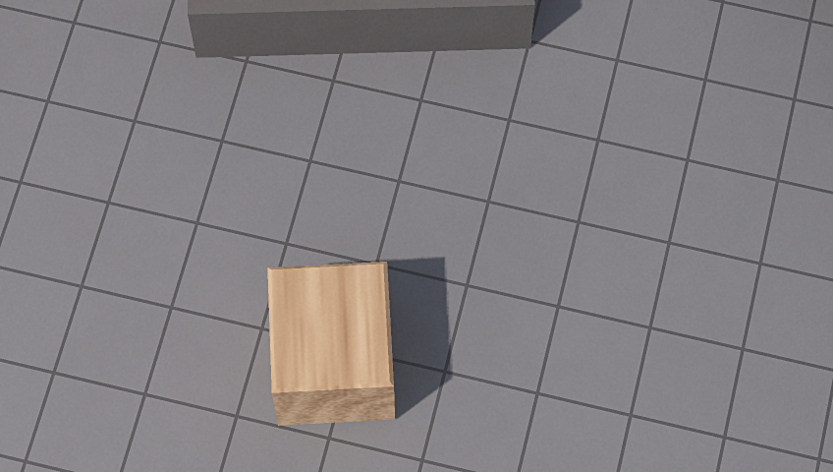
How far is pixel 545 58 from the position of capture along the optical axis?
0.707 meters

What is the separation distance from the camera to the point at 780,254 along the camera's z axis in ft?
2.242

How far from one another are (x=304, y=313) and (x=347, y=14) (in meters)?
0.096

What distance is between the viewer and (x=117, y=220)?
68.8cm

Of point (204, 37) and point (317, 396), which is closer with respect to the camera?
point (317, 396)

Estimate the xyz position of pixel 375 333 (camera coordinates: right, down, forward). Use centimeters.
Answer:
(-1.1, 2.7, 64.1)

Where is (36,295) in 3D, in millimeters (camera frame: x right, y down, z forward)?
(-110, 17, 679)

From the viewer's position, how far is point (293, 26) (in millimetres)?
690

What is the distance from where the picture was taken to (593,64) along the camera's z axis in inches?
27.81

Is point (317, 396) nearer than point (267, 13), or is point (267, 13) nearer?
point (317, 396)

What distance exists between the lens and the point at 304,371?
637 mm

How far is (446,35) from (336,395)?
0.122 meters

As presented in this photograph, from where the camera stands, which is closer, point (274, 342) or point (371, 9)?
point (274, 342)

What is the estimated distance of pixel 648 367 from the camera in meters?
0.671

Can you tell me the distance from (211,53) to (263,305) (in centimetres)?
8.1

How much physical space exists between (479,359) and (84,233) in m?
0.121

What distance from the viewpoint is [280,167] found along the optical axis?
0.694 meters

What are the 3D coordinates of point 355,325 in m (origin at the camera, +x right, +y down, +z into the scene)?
(-0.017, 0.025, 0.642)

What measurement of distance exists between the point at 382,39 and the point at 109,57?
0.083m

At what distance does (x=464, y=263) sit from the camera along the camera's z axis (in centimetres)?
68.3

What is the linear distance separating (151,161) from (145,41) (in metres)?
0.040
